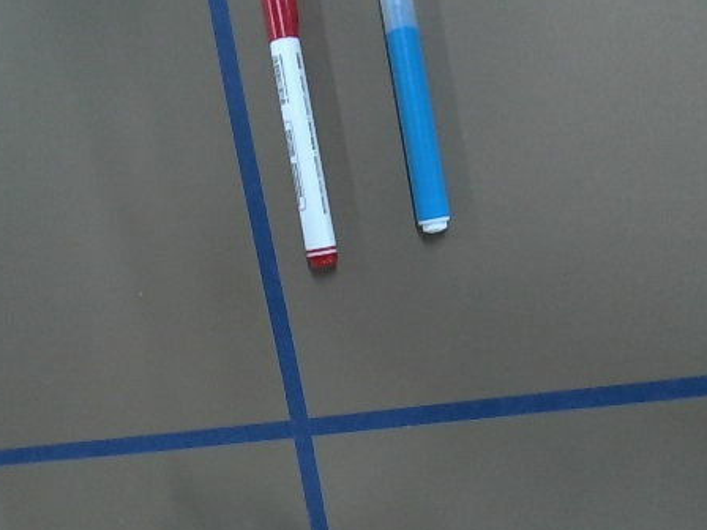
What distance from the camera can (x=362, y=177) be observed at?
37.2 centimetres

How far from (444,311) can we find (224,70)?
0.171 meters

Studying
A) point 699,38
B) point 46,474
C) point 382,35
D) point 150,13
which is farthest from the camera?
point 46,474

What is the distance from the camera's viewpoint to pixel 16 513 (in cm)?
43.4

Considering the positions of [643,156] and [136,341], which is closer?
[643,156]

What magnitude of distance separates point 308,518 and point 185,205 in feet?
0.595

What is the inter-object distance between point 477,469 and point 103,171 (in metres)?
0.258

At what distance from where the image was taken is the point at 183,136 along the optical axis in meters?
0.394

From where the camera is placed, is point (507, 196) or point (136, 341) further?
point (136, 341)

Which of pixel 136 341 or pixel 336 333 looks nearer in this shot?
pixel 336 333

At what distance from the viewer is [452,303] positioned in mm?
364

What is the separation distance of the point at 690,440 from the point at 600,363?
0.054 metres

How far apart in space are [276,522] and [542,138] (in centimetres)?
24.5

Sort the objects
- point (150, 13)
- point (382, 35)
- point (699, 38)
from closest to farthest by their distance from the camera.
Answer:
point (699, 38) → point (382, 35) → point (150, 13)

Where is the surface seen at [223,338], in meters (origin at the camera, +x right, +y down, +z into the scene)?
(-0.071, 0.040, 0.395)

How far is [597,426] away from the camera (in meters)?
0.350

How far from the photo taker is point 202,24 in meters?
0.388

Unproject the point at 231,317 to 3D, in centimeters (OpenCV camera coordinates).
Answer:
(-6.6, 2.9, 39.3)

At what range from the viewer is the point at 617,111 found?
0.340m

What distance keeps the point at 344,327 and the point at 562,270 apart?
11.3cm

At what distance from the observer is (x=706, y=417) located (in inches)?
13.29

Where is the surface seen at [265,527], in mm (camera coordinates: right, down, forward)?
(-48, 144, 395)

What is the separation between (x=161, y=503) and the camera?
41.0cm
